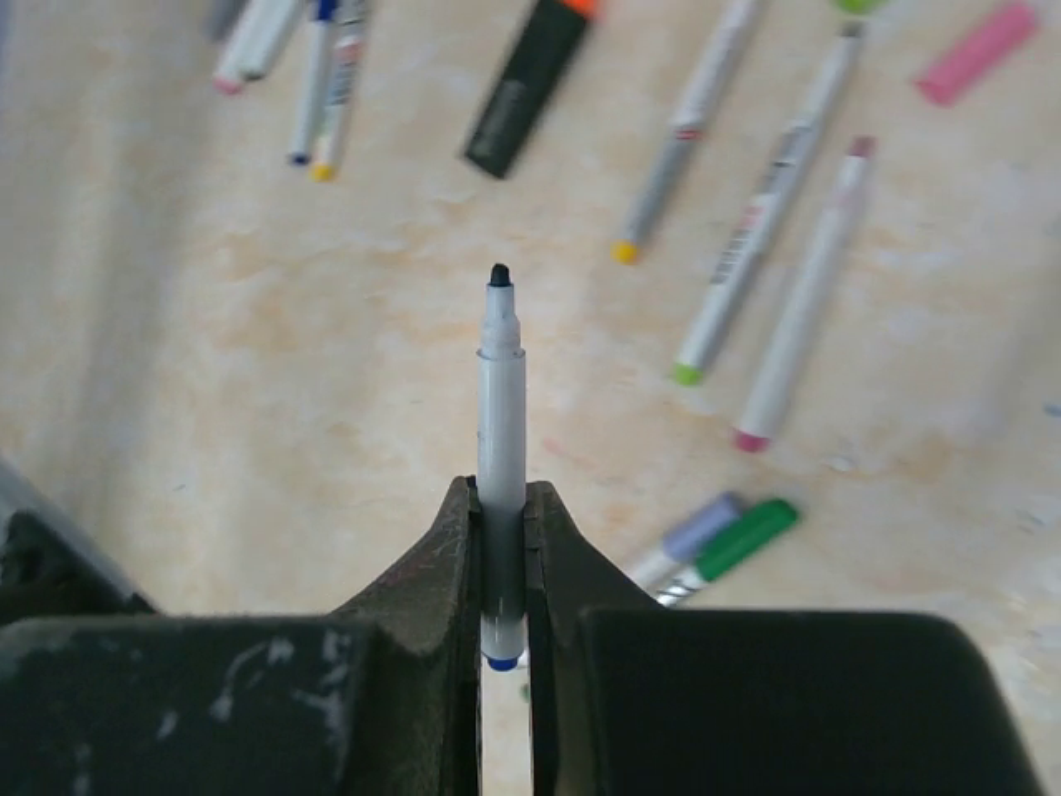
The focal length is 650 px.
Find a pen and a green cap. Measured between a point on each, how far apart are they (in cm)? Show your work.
Pen: pixel (753, 236), depth ~ 22.9 cm
Green cap: pixel (765, 521), depth ~ 23.0 cm
Difference in the image plane ~ 10.1 cm
Depth difference = 23.0 - 22.9 = 0.1 cm
Total distance = sqrt(difference in the image plane**2 + depth difference**2) = sqrt(10.1**2 + 0.1**2) = 10.1 cm
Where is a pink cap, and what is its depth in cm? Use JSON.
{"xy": [1003, 32], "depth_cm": 19.4}
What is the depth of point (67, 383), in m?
0.471
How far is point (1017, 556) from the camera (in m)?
0.203
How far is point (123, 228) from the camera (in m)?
0.430
